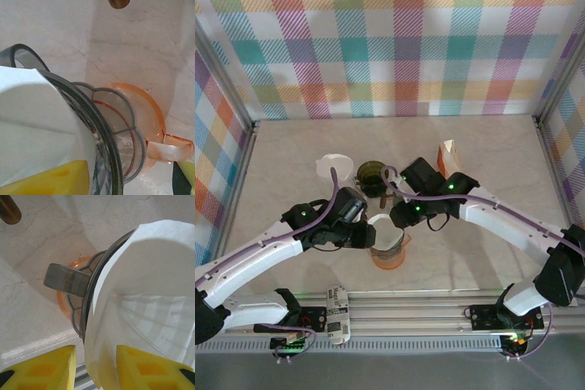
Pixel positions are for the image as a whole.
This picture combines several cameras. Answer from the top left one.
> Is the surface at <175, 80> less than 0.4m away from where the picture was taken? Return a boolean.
True
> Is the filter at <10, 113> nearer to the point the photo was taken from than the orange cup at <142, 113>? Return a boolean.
True
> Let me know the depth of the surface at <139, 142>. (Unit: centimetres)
17.9cm
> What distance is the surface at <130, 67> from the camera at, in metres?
0.268m
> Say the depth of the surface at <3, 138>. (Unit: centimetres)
14.8cm
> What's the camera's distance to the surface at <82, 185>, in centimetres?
8.6cm
